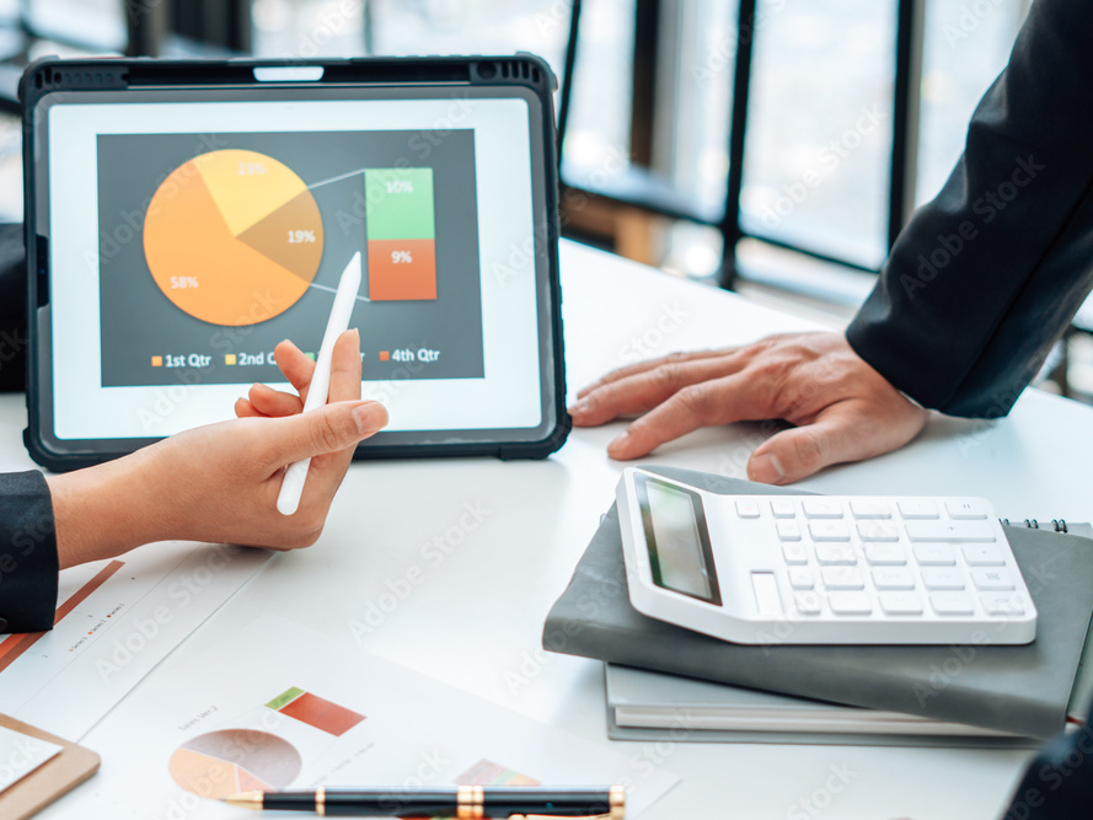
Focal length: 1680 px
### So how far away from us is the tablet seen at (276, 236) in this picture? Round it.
Around 85 centimetres.

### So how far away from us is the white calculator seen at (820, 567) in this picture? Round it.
Around 69 centimetres.

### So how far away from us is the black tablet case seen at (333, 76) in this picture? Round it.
Around 86 centimetres.

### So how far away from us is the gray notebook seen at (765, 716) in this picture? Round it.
Around 66 centimetres.

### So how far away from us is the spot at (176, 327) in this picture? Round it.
Around 85 centimetres.

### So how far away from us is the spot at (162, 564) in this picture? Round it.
Around 77 centimetres.

